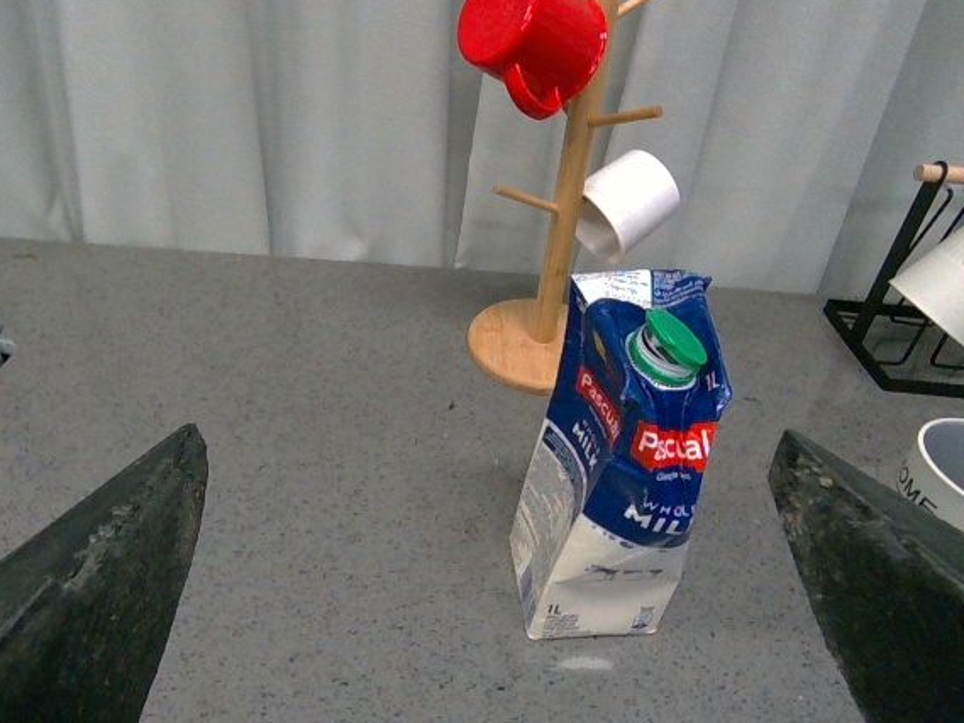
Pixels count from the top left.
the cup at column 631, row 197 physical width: 6.3 centimetres
